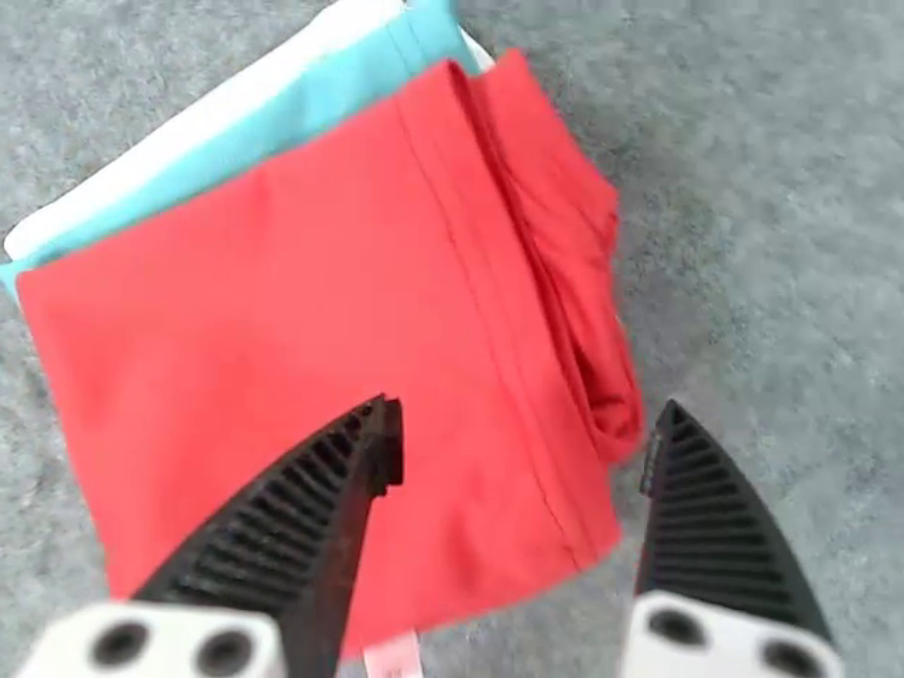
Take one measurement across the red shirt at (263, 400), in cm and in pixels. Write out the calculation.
Actual size ≈ 17.8 cm
Opposite edges: (72, 461), (611, 291)
Apparent size = √((611 - 72)² + (461 - 291)²) = 565 px
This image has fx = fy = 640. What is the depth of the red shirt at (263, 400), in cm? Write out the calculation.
Depth = focal length · actual size / apparent size = 640 · 17.8 / 565 = 20.2 cm
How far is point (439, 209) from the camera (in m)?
0.19
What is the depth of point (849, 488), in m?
0.23
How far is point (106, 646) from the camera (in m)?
0.07
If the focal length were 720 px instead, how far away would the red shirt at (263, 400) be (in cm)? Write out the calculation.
Depth = focal length · actual size / apparent size = 720 · 17.8 / 565 = 22.7 cm
